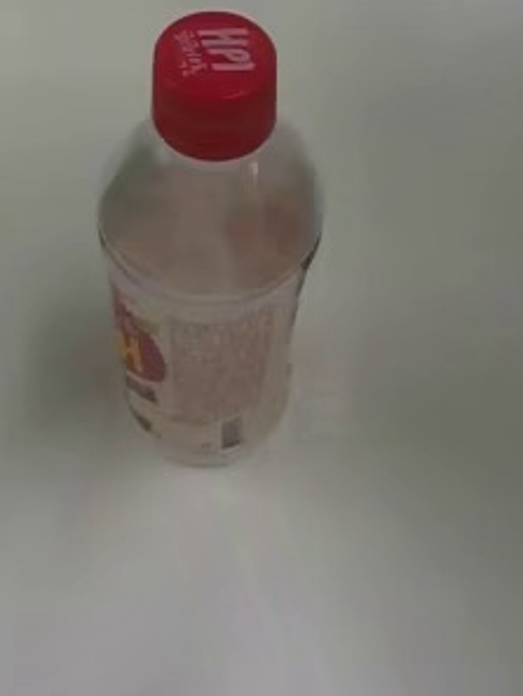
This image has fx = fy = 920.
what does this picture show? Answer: it shows a see-through plastic bottle with a red screw cap standing on a plain greyish-white surface.
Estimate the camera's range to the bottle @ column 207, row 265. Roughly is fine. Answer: From the lens, the bottle @ column 207, row 265 is about 256 mm away.
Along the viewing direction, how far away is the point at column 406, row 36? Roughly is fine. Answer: The distance between the lens and the point at column 406, row 36 is 496 mm.
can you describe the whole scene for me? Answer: a clear plastic bottle with a red cap stands upright on a plain, pale surface, seen from above at an angle. it has a wraparound label with small print and a dark reddish patch with yellow lettering on the left. the image is a bit blurry and dim, and nothing else is around the bottle.
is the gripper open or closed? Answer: can't tell, no gripper in view
